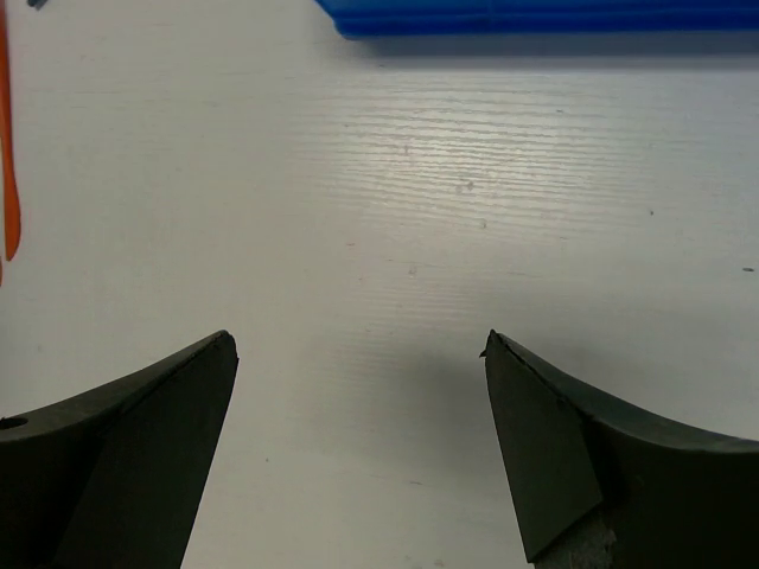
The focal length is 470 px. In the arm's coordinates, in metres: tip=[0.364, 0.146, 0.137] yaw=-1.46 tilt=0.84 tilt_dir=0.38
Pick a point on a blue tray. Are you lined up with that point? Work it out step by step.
Blue tray: at (357, 18)
Where the gripper would land if lowered vertically: (430, 304)
Offset right in the image ≈ -0.035 m
Offset up in the image ≈ 0.150 m
Image right, in the arm's axes = (cos(yaw), sin(yaw)) = (cos(-1.46), sin(-1.46)) = (0.111, -0.994)
Image up, in the arm's axes = (-sin(yaw), cos(yaw)) = (0.994, 0.111)
Move = offset right × image right + offset up × image up = -0.035 × (0.111, -0.994) + 0.150 × (0.994, 0.111) = (0.145, 0.051) m
New position = tip + move = (0.364, 0.146) + (0.145, 0.051) = (0.509, 0.197) m
Length of the move = √(0.145² + 0.051²) = 0.154 m
Lined up (within 0.02 m)? 0.154 ≥ 0.02, so no
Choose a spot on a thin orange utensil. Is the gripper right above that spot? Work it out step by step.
Thin orange utensil: at (12, 204)
Where the gripper would land if lowered vertically: (430, 304)
Offset right in the image ≈ -0.314 m
Offset up in the image ≈ 0.063 m
Image right, in the arm's axes = (cos(yaw), sin(yaw)) = (cos(-1.46), sin(-1.46)) = (0.111, -0.994)
Image up, in the arm's axes = (-sin(yaw), cos(yaw)) = (0.994, 0.111)
Move = offset right × image right + offset up × image up = -0.314 × (0.111, -0.994) + 0.063 × (0.994, 0.111) = (0.028, 0.319) m
New position = tip + move = (0.364, 0.146) + (0.028, 0.319) = (0.392, 0.465) m
Length of the move = √(0.028² + 0.319²) = 0.320 m
Lined up (within 0.02 m)? 0.320 ≥ 0.02, so no
